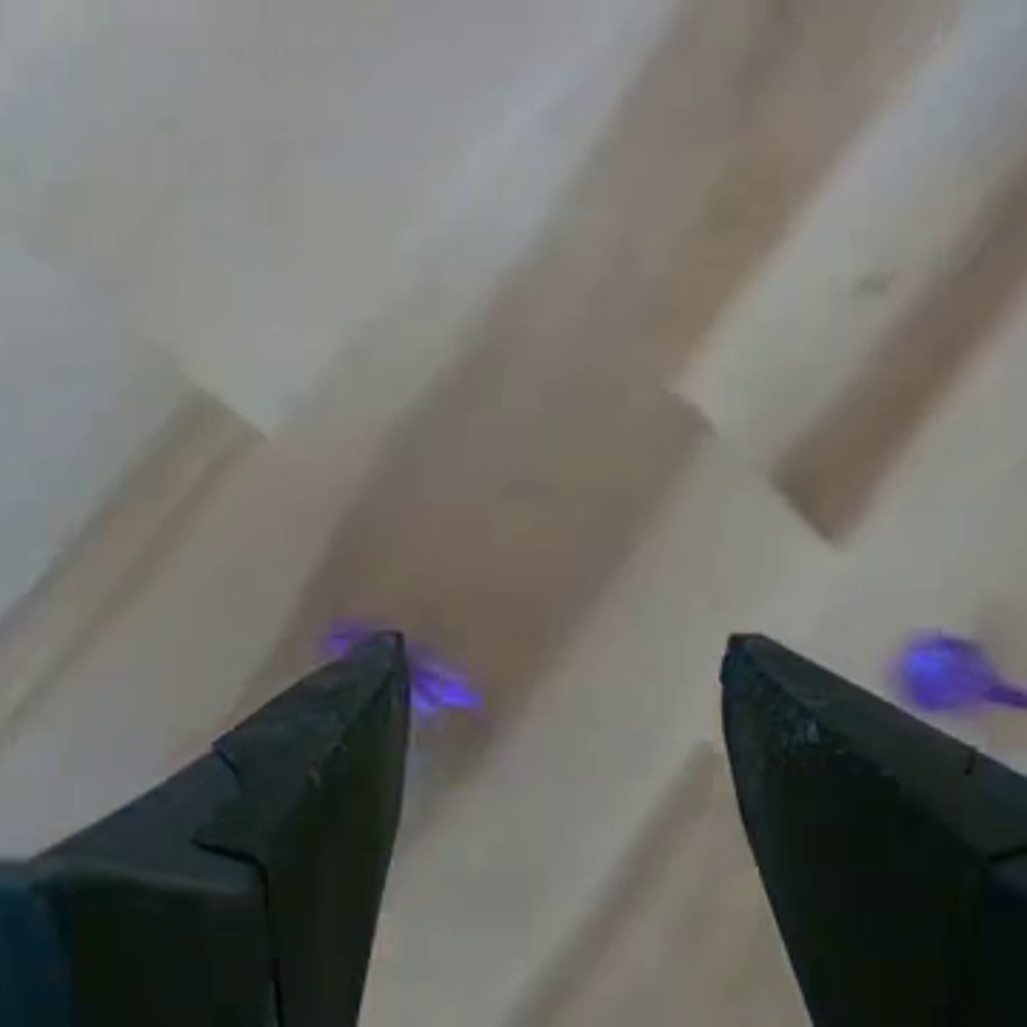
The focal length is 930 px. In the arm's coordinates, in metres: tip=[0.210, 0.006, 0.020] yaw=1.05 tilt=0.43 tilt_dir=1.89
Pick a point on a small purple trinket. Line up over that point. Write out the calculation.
Small purple trinket: pixel (951, 680)
Where the gripper would land: (492, 638)
Gap right in the image ~ 0.090 m
Gap up in the image ~ -0.012 m
Image right, in the arm's axes = (cos(yaw), sin(yaw)) = (cos(1.05), sin(1.05)) = (0.498, 0.867)
Image up, in the arm's axes = (-sin(yaw), cos(yaw)) = (-0.867, 0.498)
Move = gap right * image right + gap up * image up = 0.090 * (0.498, 0.867) + (-0.012) * (-0.867, 0.498) = (0.055, 0.072) m
New position = tip + move = (0.210, 0.006) + (0.055, 0.072) = (0.265, 0.078) m
Distance to move = sqrt(0.055**2 + 0.072**2) = 0.091 m
Lined up before the move (within 0.02 m)? 0.091 >= 0.02, so no
